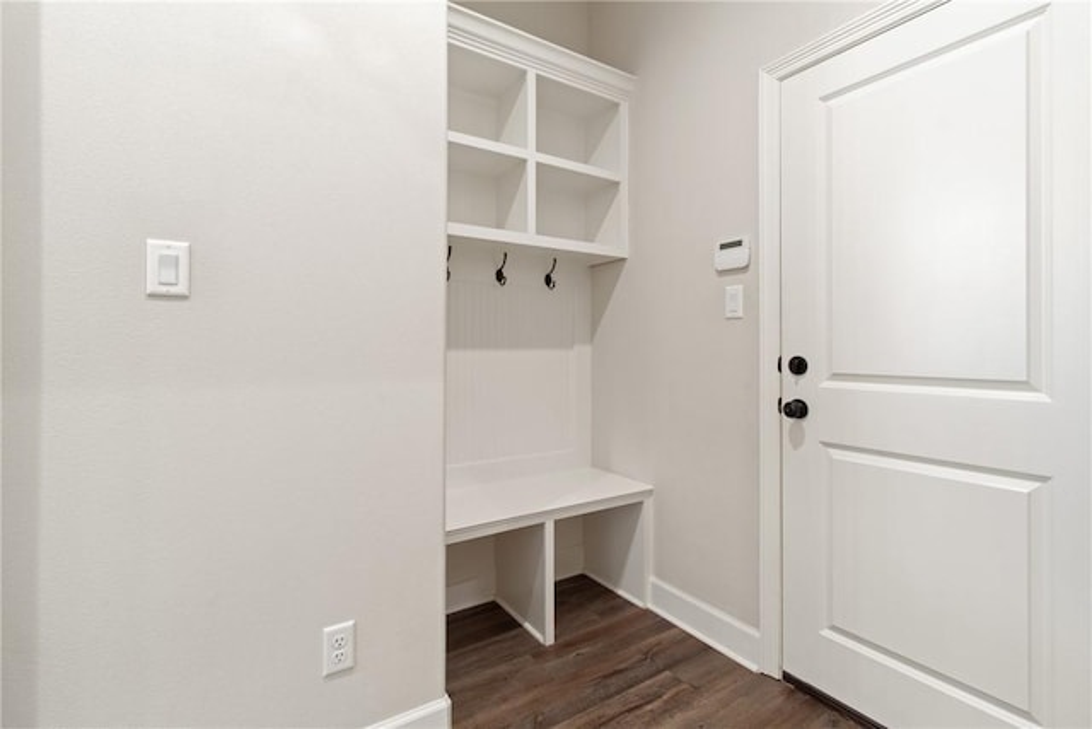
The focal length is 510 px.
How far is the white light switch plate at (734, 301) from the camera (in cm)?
182.6
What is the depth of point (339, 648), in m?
1.308
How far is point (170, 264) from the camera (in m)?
1.106
